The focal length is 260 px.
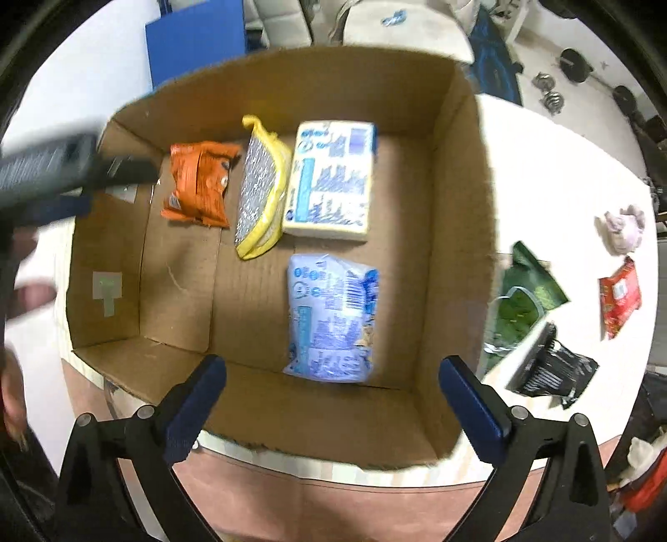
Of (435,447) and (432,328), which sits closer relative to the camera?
(435,447)

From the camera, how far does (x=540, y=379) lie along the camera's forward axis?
0.605 ft

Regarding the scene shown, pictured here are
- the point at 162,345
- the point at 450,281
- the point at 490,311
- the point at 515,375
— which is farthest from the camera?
the point at 162,345

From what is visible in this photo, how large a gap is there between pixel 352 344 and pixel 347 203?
0.336ft

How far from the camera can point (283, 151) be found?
0.198 meters

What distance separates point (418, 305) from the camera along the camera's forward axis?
0.208 m

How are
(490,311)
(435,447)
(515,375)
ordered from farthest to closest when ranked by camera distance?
(515,375), (435,447), (490,311)

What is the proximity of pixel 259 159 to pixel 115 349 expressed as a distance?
0.791 ft

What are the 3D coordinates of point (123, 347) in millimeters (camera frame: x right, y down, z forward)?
(-223, 72, 204)

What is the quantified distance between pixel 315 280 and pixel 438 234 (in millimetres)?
100

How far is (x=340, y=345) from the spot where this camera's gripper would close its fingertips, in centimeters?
6.0

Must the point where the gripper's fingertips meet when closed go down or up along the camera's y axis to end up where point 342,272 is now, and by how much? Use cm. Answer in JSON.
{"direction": "up", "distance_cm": 4.3}

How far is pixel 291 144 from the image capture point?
0.691ft

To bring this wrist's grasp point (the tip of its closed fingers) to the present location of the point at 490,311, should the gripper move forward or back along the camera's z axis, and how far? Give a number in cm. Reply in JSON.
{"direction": "back", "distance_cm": 2.7}

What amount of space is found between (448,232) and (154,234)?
0.975 ft

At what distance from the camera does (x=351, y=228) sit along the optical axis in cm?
17.0

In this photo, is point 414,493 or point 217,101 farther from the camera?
point 414,493

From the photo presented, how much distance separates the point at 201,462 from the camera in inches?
10.02

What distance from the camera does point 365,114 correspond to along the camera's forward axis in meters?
0.172

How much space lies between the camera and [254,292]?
0.226 metres

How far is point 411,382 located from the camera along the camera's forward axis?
0.688 feet

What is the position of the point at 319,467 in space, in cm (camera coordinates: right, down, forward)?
(-1.1, 20.6, 23.0)

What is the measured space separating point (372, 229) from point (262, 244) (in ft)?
0.307

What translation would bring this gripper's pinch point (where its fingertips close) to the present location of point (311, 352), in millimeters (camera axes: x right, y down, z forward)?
(-15, 17, 59)

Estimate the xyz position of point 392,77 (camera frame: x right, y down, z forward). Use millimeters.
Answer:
(41, -136, 128)

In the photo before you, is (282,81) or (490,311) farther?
(282,81)

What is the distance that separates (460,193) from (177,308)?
0.912 ft
